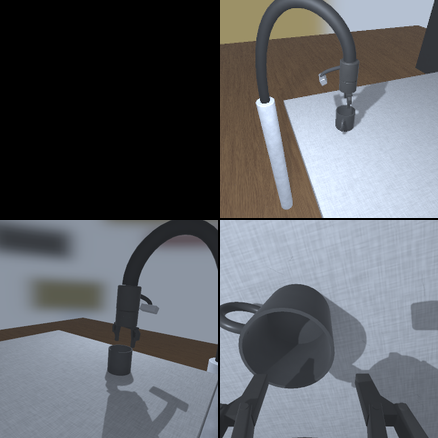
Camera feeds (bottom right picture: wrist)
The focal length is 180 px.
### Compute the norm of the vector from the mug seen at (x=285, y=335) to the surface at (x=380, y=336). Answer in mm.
The distance separating the mug seen at (x=285, y=335) and the surface at (x=380, y=336) is roughly 125 mm.

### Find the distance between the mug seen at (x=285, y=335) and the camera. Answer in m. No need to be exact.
The camera sees the mug seen at (x=285, y=335) at a depth of 0.23 m.

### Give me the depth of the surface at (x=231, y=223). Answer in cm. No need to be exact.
The surface at (x=231, y=223) sits 17 cm from the camera.

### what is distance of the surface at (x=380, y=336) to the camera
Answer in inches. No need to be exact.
The camera is separated from the surface at (x=380, y=336) by 9 in.

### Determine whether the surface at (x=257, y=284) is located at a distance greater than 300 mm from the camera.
no

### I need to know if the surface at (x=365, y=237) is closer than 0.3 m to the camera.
yes

